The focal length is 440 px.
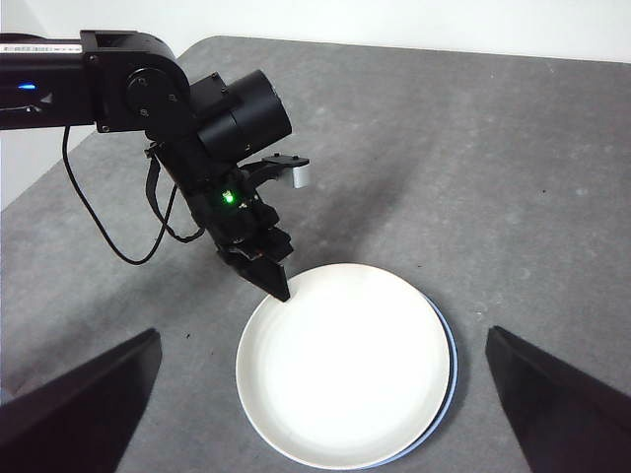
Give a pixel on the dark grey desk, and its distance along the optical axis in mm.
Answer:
(492,148), 600 mm

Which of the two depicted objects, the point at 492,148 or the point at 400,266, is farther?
the point at 492,148

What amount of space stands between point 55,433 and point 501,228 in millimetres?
507

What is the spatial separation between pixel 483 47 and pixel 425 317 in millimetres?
517

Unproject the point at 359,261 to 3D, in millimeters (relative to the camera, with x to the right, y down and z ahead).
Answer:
(43, 32, 532)

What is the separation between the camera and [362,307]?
19.05 inches

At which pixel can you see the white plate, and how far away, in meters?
(345, 365), 0.450 meters

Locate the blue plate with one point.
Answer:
[453, 365]

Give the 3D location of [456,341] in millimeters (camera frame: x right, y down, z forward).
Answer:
(134, 107, 447)

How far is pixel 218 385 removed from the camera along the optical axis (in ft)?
1.547

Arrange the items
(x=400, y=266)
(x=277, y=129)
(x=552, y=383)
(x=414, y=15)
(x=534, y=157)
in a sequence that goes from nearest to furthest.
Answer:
(x=552, y=383) → (x=277, y=129) → (x=400, y=266) → (x=534, y=157) → (x=414, y=15)

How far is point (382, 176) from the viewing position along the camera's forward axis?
61.1 cm

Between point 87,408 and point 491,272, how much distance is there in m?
0.458

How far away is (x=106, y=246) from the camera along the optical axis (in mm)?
641

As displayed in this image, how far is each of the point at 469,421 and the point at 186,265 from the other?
384 millimetres

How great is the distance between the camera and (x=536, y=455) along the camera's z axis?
0.100 m

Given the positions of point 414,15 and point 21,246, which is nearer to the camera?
point 21,246

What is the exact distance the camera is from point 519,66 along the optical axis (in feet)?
2.279

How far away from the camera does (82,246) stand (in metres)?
0.652

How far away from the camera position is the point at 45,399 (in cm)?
8.4
